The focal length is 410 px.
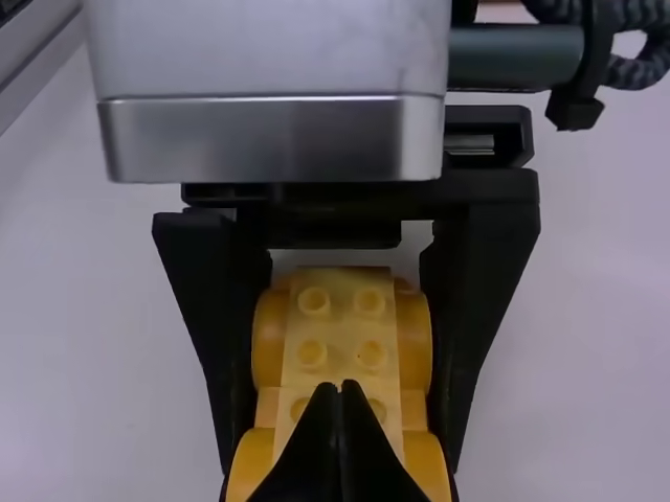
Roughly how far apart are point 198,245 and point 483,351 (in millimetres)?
76

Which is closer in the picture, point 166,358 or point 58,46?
point 166,358

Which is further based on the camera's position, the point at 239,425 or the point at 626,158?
the point at 626,158

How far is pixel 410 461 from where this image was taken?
0.326ft

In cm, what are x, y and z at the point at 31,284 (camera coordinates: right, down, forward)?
(-13.0, 1.2, 17.4)

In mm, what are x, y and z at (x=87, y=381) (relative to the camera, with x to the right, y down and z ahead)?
(-90, 46, 148)

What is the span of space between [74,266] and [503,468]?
0.607 feet

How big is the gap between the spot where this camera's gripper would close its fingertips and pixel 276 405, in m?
0.023

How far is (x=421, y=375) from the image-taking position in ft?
0.358

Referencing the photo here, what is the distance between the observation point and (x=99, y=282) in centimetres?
17.3

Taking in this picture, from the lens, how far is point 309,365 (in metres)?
0.104

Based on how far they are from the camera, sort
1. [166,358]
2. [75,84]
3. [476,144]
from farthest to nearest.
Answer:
1. [75,84]
2. [166,358]
3. [476,144]

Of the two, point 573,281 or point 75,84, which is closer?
point 573,281

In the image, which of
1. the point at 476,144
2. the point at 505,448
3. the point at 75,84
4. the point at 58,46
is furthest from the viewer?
the point at 58,46

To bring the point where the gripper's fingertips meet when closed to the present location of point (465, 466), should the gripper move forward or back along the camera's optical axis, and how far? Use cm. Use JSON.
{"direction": "forward", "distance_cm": 3.2}

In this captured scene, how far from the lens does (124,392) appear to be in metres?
0.145

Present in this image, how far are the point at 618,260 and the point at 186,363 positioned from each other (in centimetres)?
17.8

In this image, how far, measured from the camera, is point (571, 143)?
0.215 meters

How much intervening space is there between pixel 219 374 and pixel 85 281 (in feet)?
0.330

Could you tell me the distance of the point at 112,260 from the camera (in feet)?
0.589

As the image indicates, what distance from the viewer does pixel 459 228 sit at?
10.2cm

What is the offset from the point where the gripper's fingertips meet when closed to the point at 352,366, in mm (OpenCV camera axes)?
(3, -7, 8)

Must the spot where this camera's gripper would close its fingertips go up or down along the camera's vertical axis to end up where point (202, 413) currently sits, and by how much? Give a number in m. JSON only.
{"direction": "down", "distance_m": 0.019}

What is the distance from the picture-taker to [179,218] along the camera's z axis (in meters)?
0.098

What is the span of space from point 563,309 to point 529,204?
3.28 inches

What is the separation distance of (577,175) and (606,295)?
7.0 cm

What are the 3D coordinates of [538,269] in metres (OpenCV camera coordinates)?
(0.084, 0.006, 0.169)
